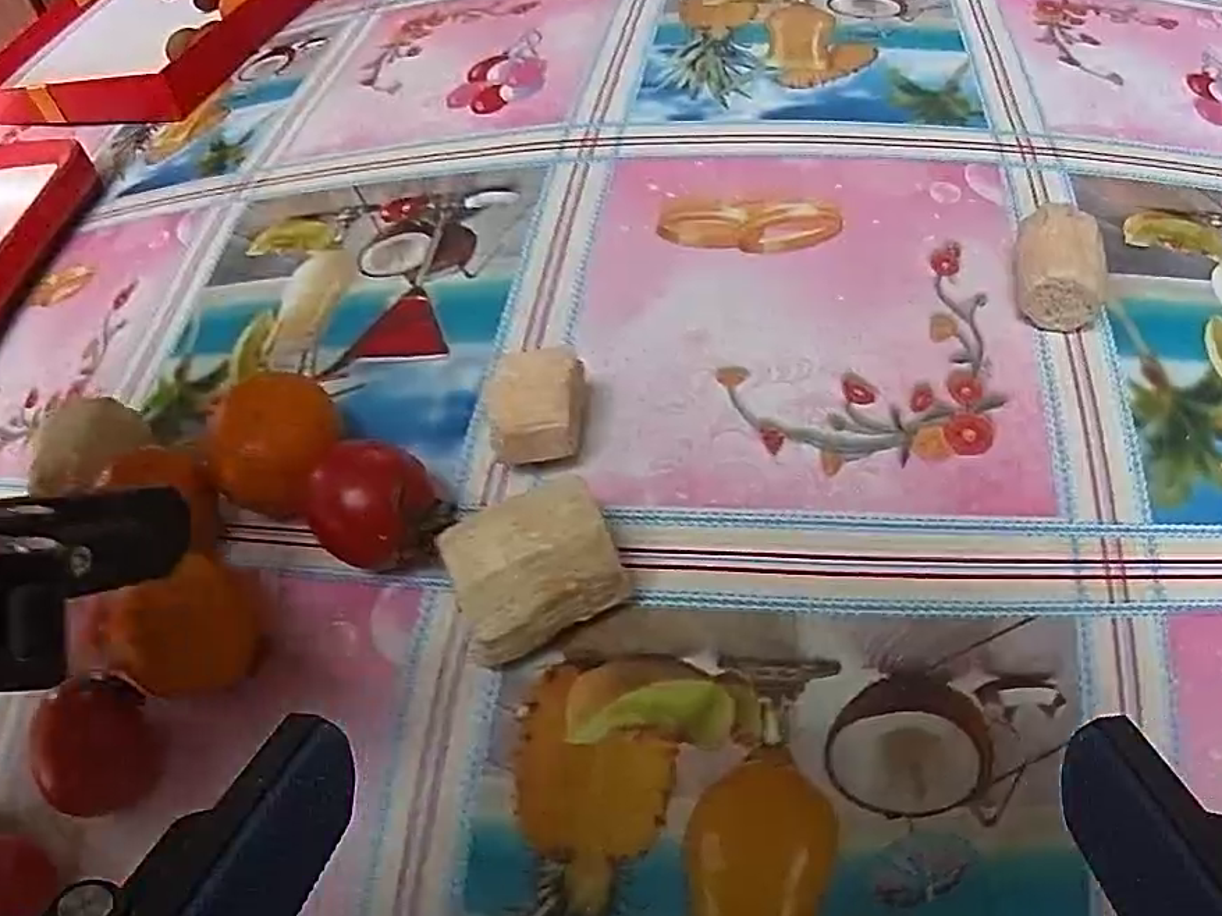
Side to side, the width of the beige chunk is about 3.4 cm.
